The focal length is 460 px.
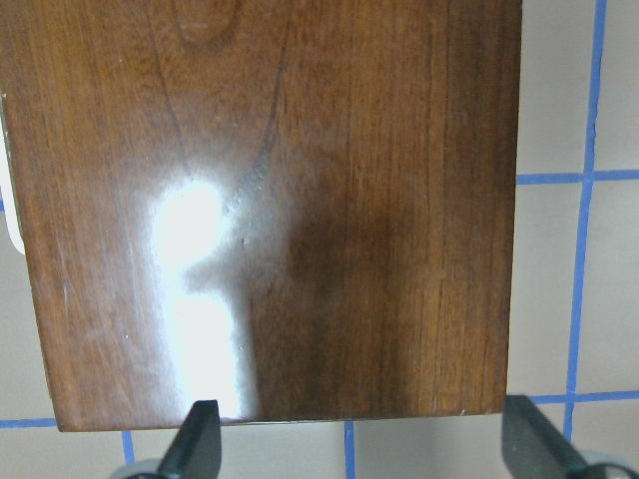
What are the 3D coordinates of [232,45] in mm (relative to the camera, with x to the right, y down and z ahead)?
(-44, -95, 224)

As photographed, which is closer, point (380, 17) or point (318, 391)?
point (380, 17)

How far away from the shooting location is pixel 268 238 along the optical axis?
24.4 centimetres

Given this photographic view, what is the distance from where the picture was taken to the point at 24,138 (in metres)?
0.23

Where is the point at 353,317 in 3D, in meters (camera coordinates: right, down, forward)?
(0.017, 0.042, 0.253)

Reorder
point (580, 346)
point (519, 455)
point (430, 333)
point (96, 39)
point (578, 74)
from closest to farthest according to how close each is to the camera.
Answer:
1. point (519, 455)
2. point (96, 39)
3. point (430, 333)
4. point (578, 74)
5. point (580, 346)

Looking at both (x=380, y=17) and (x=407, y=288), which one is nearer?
(x=380, y=17)

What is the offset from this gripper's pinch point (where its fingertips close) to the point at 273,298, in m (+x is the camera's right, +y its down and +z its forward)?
(-0.039, -0.026, 0.090)

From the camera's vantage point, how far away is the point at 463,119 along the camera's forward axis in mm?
233

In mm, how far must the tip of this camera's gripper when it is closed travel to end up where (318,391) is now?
106

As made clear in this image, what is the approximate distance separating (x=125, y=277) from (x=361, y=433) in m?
0.35

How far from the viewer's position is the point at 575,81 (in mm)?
435

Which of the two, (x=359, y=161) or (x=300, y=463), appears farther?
(x=300, y=463)

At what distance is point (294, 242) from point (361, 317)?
2.19 inches

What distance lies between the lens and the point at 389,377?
10.27 inches

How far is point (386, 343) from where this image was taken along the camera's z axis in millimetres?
257

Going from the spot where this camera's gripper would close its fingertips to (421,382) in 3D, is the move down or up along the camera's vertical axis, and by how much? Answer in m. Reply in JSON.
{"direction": "down", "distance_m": 0.022}

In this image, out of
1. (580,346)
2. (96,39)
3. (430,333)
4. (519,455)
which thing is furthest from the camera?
(580,346)

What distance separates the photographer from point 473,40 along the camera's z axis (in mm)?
225

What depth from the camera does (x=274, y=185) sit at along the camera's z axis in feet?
0.78

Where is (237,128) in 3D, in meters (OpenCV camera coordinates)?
(-0.043, -0.057, 0.232)

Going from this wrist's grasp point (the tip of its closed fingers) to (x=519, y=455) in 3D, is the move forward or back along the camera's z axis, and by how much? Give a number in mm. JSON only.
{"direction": "back", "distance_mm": 27}

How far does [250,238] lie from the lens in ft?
0.80

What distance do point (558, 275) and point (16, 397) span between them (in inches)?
22.91

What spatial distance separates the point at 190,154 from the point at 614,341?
480 mm

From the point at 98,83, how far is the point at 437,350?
8.84 inches

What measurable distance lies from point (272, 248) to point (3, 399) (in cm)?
43.0
